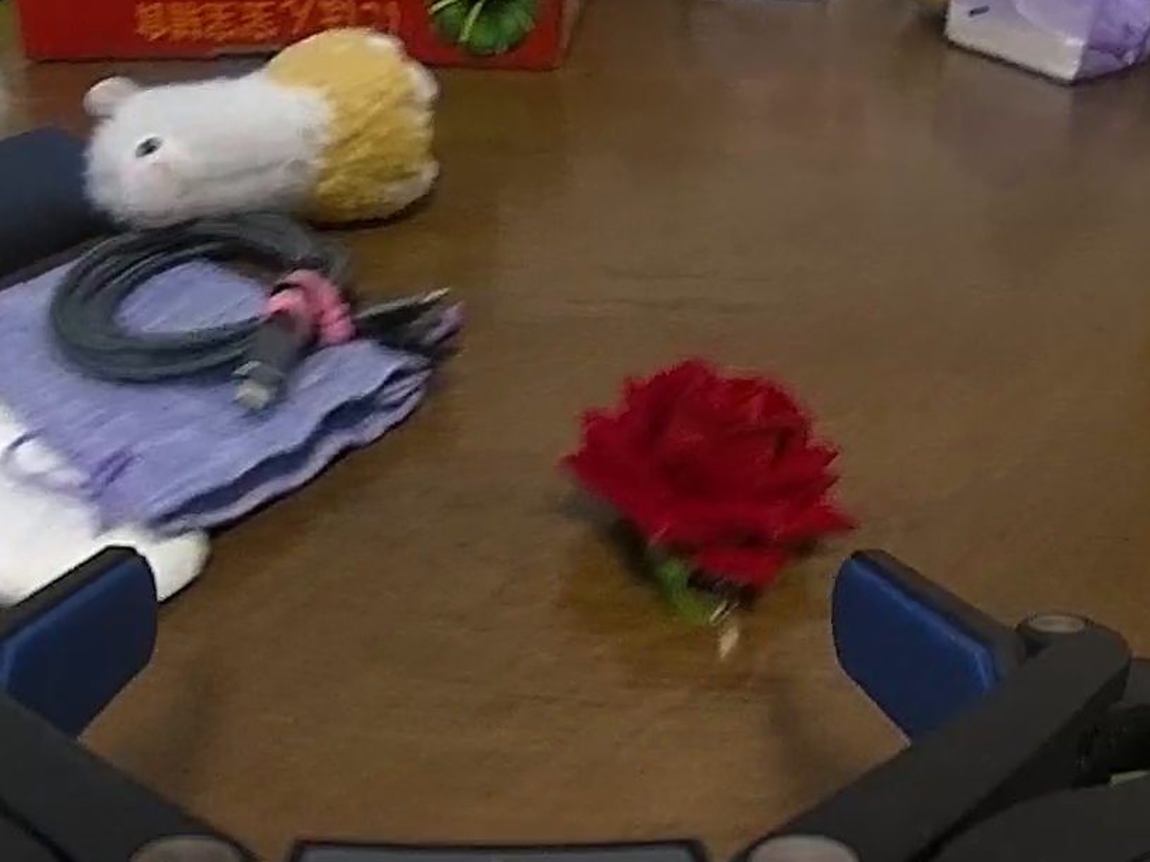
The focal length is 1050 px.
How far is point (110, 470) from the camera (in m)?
0.226
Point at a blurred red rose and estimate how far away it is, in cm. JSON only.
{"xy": [703, 471], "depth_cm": 21.2}
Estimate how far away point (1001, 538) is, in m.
0.229
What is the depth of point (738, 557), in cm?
20.3
